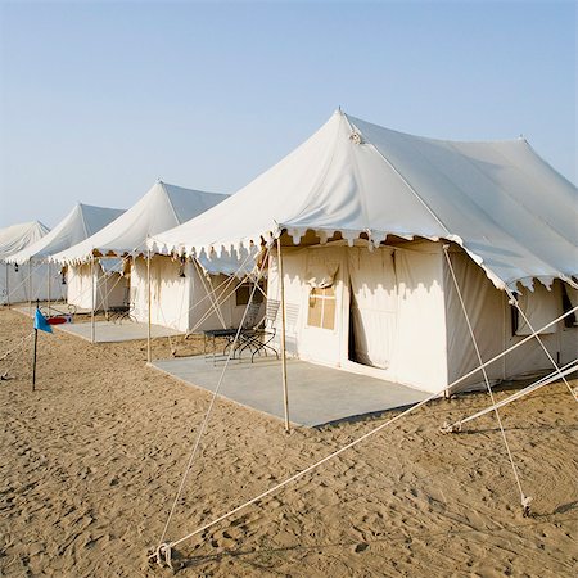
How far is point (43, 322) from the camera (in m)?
6.645
